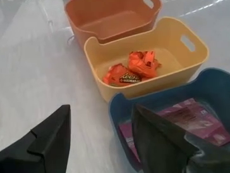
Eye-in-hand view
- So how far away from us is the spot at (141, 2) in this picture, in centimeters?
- About 39.7 centimeters
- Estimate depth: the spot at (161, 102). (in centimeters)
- About 28.4 centimeters
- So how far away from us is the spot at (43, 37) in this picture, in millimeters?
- About 390 millimeters
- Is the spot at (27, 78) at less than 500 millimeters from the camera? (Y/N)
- Y
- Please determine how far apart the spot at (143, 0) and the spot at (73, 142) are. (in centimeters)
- About 28.5 centimeters
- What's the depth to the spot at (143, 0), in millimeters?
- About 391 millimeters
